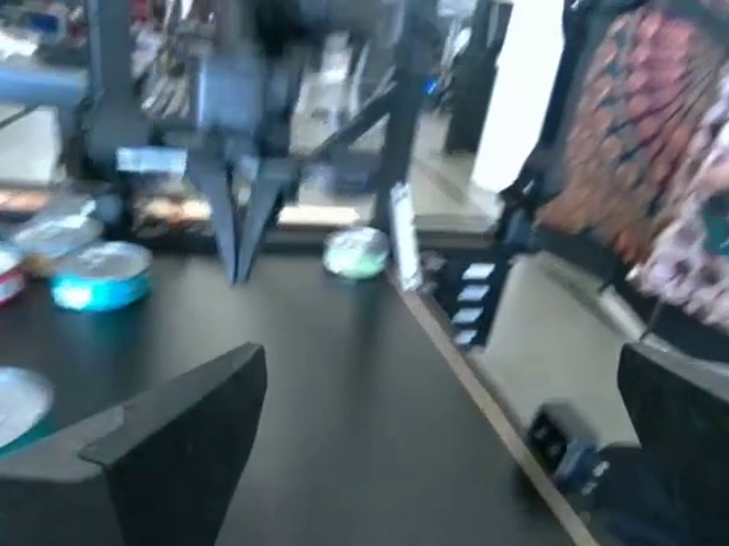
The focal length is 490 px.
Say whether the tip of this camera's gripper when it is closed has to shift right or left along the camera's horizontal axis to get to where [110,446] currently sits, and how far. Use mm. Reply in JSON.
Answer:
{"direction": "left", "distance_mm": 50}

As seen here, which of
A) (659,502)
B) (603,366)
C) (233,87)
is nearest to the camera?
(233,87)

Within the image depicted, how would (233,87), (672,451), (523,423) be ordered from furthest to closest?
1. (523,423)
2. (233,87)
3. (672,451)

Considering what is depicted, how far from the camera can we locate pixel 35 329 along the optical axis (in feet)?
1.521

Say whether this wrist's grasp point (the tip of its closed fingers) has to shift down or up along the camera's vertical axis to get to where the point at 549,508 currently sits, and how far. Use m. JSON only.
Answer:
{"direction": "down", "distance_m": 0.156}

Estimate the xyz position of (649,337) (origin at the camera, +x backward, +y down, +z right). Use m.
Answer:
(-2.298, 0.316, 1.396)

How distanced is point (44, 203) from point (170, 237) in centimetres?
17.6

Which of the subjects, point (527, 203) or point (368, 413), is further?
point (527, 203)

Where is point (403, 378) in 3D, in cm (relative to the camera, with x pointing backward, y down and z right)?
(-47.2, 10.2, 3.8)

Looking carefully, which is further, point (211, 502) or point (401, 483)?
point (401, 483)

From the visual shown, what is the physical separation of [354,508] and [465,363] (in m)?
0.217

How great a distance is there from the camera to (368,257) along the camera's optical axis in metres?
0.655

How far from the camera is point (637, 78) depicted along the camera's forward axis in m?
2.433

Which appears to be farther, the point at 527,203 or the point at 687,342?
the point at 687,342

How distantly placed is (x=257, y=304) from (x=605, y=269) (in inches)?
101.33

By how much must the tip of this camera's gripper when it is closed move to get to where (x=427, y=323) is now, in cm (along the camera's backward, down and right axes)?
(-46.4, 3.9, 5.6)

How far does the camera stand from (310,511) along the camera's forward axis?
328 millimetres

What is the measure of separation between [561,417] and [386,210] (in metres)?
0.420

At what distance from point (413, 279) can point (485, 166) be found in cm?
402.3

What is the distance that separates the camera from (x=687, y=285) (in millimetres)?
2081

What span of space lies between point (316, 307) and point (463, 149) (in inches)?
182.95

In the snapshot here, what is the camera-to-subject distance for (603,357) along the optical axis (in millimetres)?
2135

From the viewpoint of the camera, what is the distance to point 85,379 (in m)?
0.414

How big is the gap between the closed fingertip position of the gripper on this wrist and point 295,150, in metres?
0.249

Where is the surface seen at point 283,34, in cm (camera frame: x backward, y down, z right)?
(-32.1, -15.4, -5.2)

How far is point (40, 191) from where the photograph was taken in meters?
0.714

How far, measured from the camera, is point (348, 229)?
713 mm
